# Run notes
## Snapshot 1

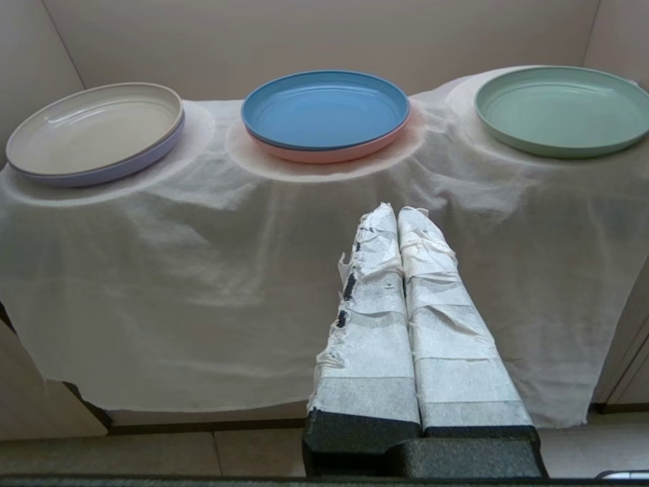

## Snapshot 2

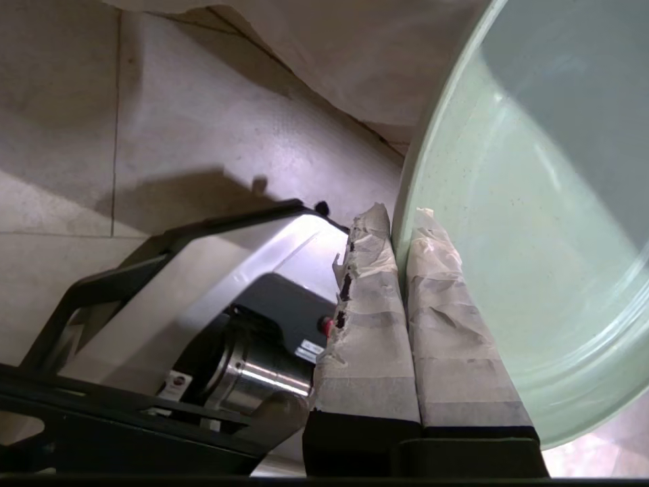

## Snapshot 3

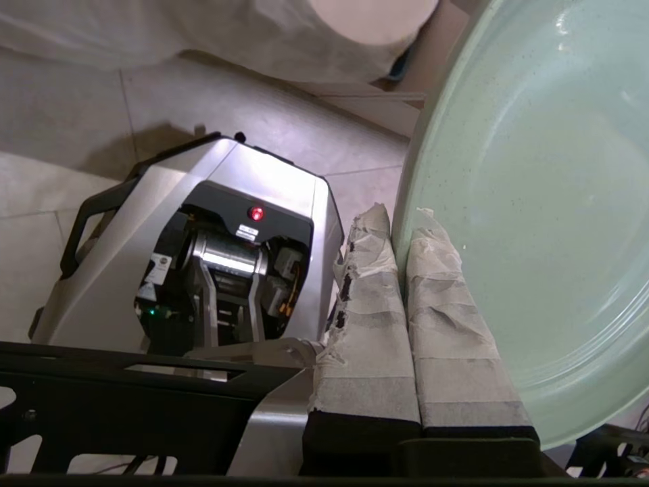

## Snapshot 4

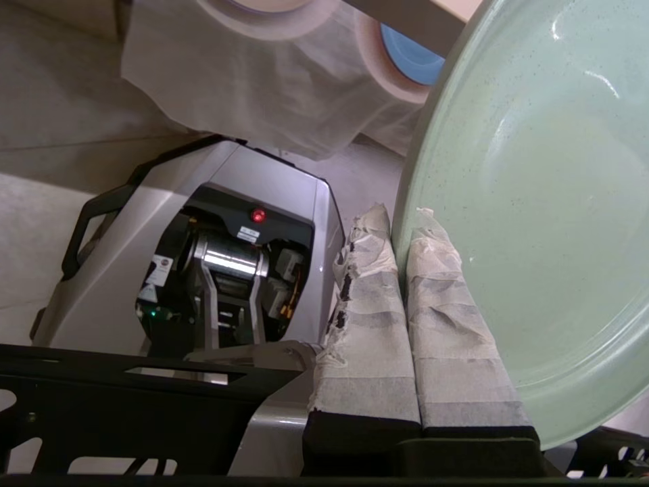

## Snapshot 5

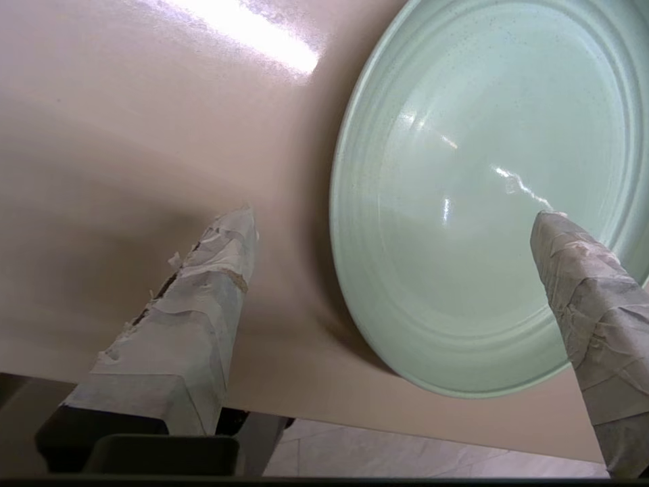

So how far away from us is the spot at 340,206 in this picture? ~160mm
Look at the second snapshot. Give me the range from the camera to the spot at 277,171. ~772mm
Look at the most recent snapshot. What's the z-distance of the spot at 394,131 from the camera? ~173mm
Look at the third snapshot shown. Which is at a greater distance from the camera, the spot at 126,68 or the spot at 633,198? the spot at 126,68
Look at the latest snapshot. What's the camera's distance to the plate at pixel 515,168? ~204mm
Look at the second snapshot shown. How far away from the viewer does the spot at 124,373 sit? ~514mm
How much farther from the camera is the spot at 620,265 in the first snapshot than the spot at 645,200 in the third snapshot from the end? 284mm
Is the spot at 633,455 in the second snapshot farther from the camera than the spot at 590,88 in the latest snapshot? yes
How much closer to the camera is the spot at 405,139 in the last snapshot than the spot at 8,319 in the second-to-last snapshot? 822mm
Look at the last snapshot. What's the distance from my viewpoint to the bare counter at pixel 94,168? ~146mm
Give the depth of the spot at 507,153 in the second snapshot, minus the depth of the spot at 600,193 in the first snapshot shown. -273mm
